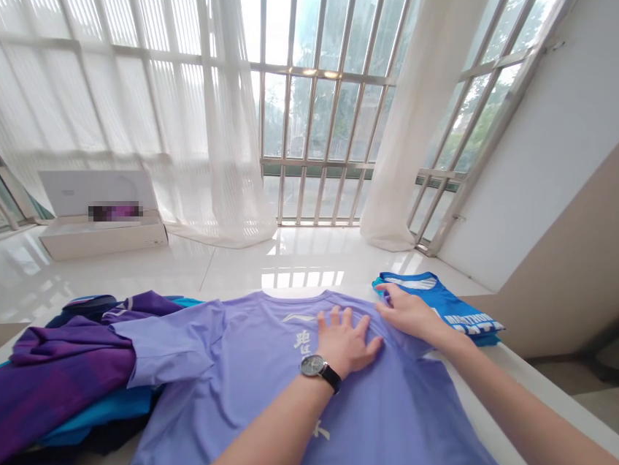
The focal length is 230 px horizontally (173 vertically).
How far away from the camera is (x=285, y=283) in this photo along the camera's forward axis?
1498 millimetres

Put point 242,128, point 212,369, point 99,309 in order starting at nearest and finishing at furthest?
point 212,369 < point 99,309 < point 242,128

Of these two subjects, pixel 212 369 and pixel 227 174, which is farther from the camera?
pixel 227 174

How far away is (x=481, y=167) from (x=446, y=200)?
0.756ft

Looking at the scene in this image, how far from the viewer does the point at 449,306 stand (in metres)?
0.492

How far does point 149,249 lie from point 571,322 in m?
1.734

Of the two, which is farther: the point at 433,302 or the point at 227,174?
the point at 227,174

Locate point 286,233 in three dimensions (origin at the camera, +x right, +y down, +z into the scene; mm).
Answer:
(-134, 8, 1260)

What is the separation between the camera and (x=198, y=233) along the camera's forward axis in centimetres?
101.1

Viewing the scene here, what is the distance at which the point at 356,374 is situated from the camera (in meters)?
0.366

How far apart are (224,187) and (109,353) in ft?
2.787

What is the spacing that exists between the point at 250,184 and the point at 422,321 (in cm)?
89.6

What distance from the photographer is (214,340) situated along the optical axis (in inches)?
15.42

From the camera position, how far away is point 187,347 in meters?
0.328

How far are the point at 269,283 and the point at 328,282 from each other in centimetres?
40.8

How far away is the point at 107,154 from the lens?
850 mm

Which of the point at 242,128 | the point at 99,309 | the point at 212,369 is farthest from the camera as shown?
the point at 242,128

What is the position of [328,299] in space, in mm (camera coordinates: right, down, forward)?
(43, 213, 543)

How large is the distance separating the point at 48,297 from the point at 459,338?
1954 millimetres

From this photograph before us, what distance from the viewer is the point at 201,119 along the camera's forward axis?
2.653ft

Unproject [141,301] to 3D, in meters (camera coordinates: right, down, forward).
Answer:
(-0.326, 0.175, 0.412)

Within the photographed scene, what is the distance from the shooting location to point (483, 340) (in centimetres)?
47.0

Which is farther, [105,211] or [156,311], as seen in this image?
[105,211]
